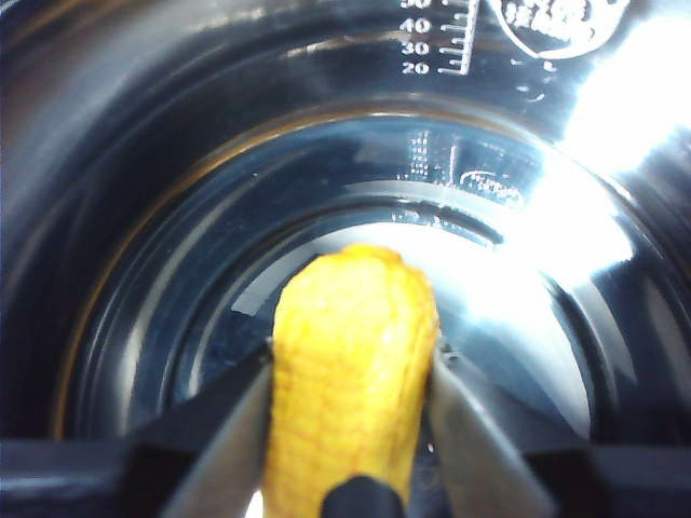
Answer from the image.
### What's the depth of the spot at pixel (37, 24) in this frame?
About 9.7 cm.

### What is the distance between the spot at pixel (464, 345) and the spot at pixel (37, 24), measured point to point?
13.9 cm

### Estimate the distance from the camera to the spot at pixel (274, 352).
Looks like 11.5 cm.

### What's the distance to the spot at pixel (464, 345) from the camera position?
Roughly 15.8 cm from the viewpoint.

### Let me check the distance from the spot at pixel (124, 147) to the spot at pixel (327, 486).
9.5 cm

